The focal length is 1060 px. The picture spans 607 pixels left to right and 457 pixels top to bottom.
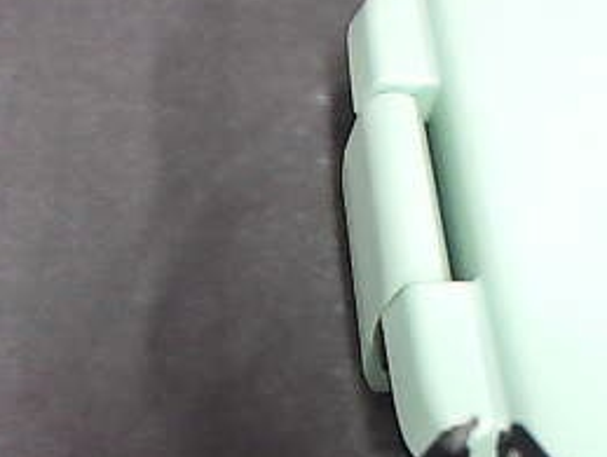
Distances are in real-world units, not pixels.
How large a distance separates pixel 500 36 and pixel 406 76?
0.118 ft

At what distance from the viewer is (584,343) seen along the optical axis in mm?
285

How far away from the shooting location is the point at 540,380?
0.912 ft

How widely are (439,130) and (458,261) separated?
0.051 m

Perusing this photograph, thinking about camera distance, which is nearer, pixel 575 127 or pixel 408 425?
pixel 408 425

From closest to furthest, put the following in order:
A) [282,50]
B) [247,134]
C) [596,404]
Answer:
[596,404] → [247,134] → [282,50]

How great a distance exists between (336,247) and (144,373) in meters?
0.085

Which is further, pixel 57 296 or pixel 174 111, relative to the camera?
pixel 174 111

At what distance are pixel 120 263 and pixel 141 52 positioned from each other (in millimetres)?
104

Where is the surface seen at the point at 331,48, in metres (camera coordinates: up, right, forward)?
(0.079, 0.012, 0.468)

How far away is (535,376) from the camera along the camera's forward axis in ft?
0.914

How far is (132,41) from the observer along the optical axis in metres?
0.452

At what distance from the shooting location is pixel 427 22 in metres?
0.366

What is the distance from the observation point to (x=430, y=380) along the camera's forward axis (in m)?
0.285

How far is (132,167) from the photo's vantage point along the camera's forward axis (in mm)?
413

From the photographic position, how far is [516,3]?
1.205ft

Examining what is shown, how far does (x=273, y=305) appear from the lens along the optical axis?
0.384 meters

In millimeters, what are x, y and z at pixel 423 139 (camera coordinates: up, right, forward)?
(29, 38, 344)

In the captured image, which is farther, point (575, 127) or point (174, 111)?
point (174, 111)

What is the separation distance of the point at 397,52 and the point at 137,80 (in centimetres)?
12.6

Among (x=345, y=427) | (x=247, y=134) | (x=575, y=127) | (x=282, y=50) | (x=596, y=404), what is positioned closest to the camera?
(x=596, y=404)

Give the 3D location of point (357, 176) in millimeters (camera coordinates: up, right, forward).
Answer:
(17, 18, 357)
